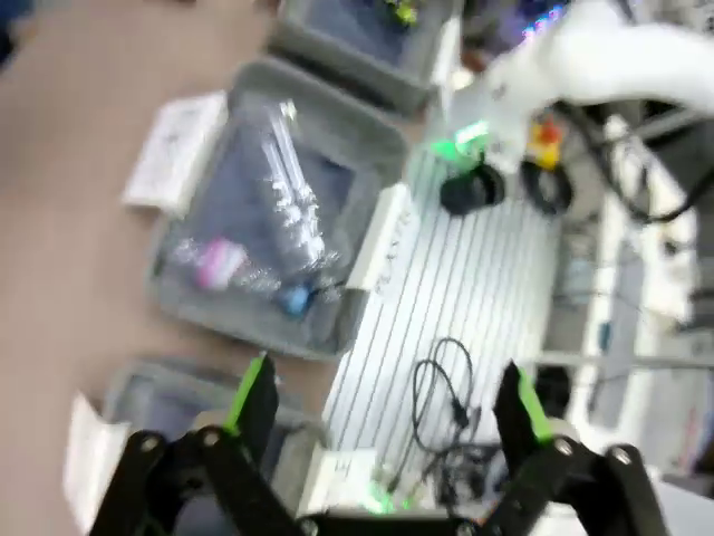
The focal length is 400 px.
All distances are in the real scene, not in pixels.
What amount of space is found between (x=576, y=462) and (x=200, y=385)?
32.7cm

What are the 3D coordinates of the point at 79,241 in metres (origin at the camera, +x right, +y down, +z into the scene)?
(-0.319, -0.037, 0.389)

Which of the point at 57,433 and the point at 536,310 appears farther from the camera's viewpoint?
the point at 536,310

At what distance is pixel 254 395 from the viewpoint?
4.81 inches

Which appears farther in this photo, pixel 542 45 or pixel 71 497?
pixel 542 45

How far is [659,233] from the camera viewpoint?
0.893 meters

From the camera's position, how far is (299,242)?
1.598 ft

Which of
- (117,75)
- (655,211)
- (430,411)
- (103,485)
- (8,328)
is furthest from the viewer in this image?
(655,211)

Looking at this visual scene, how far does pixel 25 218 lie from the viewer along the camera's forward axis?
35.9cm

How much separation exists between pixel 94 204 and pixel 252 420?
412 mm

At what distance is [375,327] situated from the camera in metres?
0.665

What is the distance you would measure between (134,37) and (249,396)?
539 mm

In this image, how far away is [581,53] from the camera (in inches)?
17.21

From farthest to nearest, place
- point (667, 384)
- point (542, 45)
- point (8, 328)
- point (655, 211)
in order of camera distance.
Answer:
point (655, 211), point (667, 384), point (542, 45), point (8, 328)

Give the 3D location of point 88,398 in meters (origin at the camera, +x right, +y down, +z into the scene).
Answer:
(-0.307, 0.142, 0.376)

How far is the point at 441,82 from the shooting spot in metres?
0.481

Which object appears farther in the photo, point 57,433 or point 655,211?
point 655,211

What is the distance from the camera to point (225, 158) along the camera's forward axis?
1.503ft

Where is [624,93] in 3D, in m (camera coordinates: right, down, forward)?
(0.378, -0.256, 0.444)

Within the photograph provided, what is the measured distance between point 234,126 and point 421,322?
1.487ft

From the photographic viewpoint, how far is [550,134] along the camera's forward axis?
0.789m

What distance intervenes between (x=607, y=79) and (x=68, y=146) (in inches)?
27.77

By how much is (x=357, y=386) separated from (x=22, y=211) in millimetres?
544
